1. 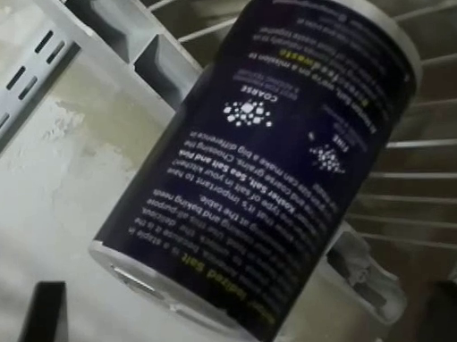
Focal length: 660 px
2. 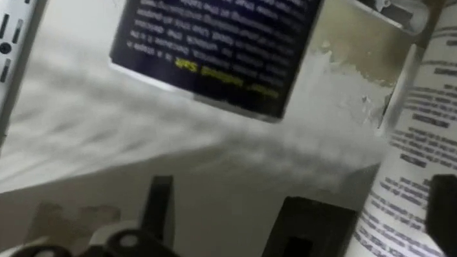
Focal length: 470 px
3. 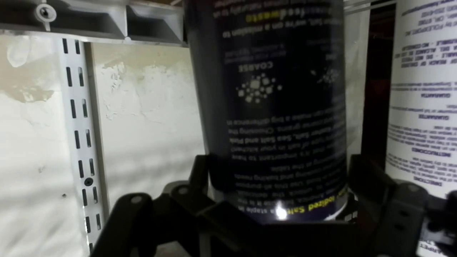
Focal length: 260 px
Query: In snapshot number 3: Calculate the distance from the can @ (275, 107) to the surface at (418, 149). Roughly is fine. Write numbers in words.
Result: five inches
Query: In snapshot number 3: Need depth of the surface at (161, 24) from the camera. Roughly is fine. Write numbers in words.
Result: nine inches
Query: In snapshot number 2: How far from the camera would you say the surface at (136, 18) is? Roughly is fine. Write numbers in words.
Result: seven inches
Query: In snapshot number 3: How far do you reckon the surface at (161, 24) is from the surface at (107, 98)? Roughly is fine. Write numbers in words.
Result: five inches
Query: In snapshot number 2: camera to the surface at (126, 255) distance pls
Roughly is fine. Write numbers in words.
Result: four inches
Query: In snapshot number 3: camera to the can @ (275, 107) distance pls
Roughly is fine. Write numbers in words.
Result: four inches
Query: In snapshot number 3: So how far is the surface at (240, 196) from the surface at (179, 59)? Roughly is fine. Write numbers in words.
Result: eleven inches
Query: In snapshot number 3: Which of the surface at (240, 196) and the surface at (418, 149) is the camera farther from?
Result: the surface at (418, 149)
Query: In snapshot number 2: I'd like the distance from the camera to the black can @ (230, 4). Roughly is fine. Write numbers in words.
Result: seven inches
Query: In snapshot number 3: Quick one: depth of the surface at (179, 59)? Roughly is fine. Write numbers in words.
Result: fourteen inches
